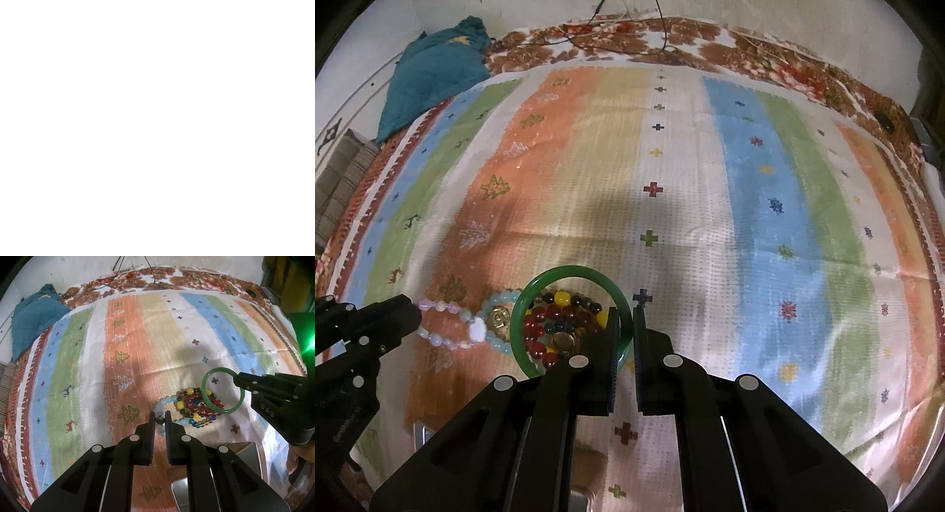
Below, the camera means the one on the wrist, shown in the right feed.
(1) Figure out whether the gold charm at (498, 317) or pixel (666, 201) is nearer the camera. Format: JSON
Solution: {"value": "gold charm at (498, 317)"}
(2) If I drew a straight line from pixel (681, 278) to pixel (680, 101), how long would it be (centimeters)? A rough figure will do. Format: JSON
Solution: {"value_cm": 29}
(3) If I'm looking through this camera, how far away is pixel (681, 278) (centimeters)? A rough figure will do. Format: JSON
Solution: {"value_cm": 20}
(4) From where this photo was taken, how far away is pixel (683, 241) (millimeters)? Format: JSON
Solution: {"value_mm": 217}
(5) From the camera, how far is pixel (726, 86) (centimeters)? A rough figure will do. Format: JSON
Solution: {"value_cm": 36}
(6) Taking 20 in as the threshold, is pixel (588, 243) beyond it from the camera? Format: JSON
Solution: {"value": false}
